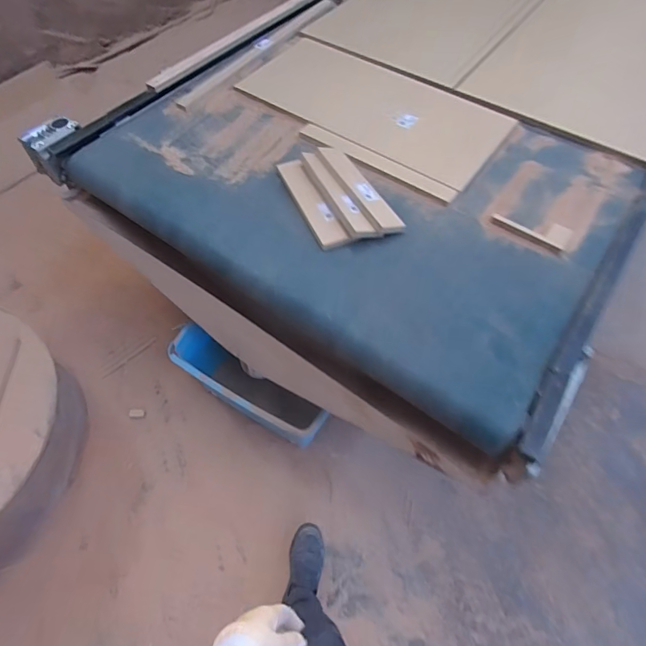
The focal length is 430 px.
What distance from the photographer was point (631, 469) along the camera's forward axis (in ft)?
4.725

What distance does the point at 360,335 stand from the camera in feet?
2.813

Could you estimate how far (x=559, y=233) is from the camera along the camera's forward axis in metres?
0.967

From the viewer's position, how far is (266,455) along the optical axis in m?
1.437

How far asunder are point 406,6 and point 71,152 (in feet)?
3.866

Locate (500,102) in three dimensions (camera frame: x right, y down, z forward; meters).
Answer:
(0.506, -0.631, 1.241)

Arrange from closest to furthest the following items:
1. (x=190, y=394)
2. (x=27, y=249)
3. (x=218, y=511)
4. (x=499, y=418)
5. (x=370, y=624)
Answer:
(x=499, y=418) → (x=370, y=624) → (x=218, y=511) → (x=190, y=394) → (x=27, y=249)

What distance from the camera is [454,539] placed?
1.323 meters

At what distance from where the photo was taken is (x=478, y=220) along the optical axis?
101.3cm

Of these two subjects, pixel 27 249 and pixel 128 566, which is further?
pixel 27 249

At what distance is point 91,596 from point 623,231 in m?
1.697

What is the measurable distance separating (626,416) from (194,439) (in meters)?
1.500

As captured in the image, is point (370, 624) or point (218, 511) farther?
point (218, 511)

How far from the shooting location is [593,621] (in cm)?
122.0

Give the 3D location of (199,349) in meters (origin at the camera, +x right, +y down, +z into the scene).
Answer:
(-0.397, 0.085, 1.345)

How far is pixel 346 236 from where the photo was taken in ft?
3.158

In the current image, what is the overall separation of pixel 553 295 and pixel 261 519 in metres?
1.060

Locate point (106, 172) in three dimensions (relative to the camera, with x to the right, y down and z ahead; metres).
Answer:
(-0.534, -0.369, 1.032)

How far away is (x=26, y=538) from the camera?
4.030 ft

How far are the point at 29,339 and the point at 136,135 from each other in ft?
2.261

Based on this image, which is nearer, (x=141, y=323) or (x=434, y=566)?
(x=434, y=566)

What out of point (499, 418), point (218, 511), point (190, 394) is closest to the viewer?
point (499, 418)

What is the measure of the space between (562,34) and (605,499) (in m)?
1.476
